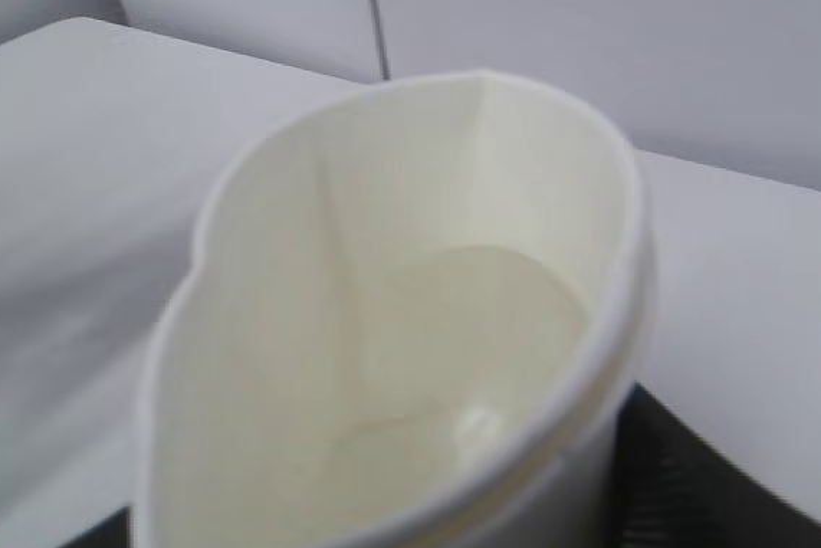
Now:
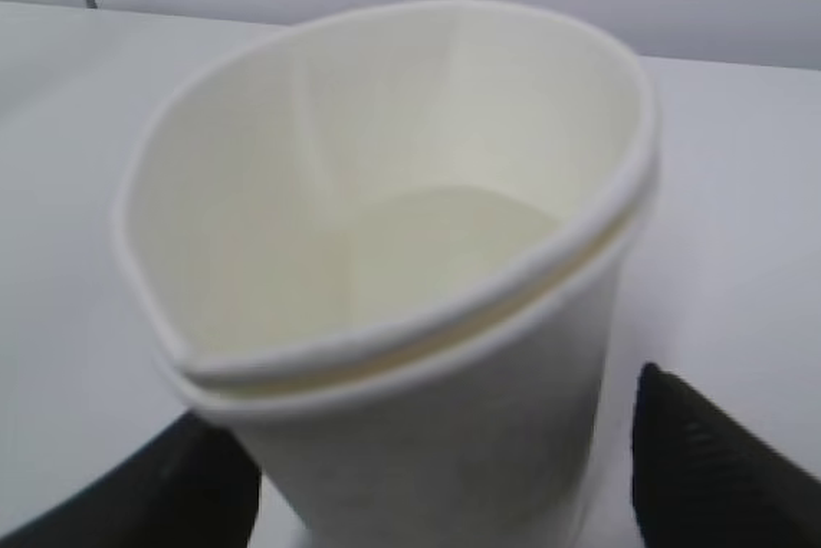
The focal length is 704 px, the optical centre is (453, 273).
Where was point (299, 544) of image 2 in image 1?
out of view
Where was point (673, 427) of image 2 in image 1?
on the gripper
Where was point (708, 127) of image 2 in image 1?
out of view
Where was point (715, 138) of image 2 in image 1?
out of view
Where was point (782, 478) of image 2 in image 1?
on the gripper
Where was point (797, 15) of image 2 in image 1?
out of view
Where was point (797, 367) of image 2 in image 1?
out of view
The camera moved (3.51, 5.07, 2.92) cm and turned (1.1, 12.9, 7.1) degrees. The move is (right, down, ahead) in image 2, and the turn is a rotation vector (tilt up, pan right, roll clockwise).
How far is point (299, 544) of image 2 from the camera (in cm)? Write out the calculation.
Match in image 1: out of view, so can't triangulate
Depth by eye ~ 14.4 cm
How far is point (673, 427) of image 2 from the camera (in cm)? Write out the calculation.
Match in image 1: it moves with the camera, so can't triangulate
Depth by eye ~ 10.5 cm
